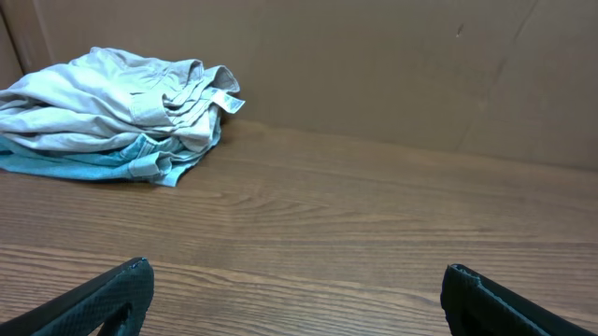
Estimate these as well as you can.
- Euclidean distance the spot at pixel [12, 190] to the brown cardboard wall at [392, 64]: 58 cm
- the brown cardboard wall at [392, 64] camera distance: 54 cm
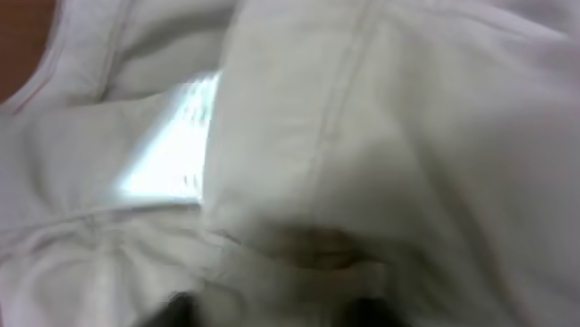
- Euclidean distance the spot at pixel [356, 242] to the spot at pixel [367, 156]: 2 cm
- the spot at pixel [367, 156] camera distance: 9 cm
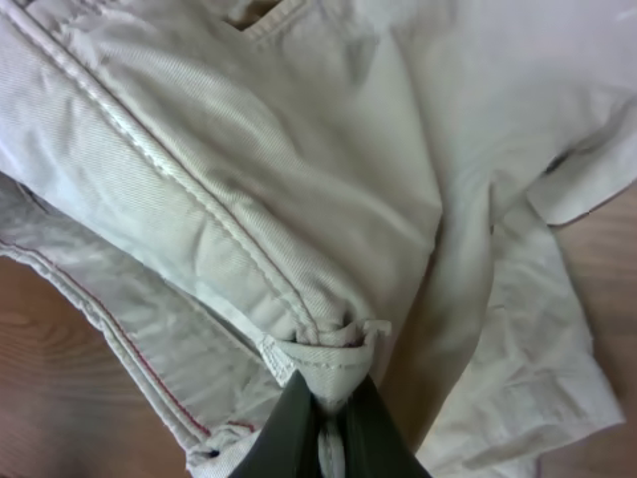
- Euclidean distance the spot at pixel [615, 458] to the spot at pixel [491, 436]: 7 cm
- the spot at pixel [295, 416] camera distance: 7 cm
